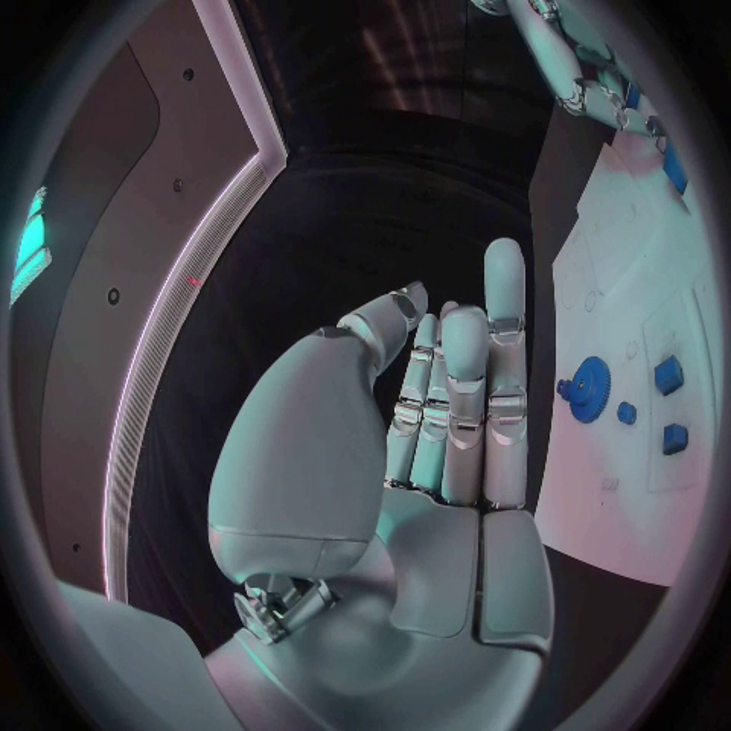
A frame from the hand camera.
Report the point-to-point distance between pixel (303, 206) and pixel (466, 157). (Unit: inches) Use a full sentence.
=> Pixel (466, 157) lies at a distance from pixel (303, 206) of about 40.7 in.
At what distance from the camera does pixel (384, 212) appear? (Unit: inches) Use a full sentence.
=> Seen from the camera, pixel (384, 212) lies at a depth of 36.0 in.
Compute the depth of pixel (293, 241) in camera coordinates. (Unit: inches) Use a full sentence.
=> In camera coordinates, pixel (293, 241) has a depth of 41.4 in.
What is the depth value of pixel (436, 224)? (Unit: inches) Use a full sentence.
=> From the viewpoint of this photo, pixel (436, 224) is 31.8 in away.
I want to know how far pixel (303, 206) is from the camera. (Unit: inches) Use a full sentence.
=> The estimated depth of pixel (303, 206) from the camera is 45.5 in.
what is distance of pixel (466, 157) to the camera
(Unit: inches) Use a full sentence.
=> Pixel (466, 157) has a depth from the camera of 34.2 in.
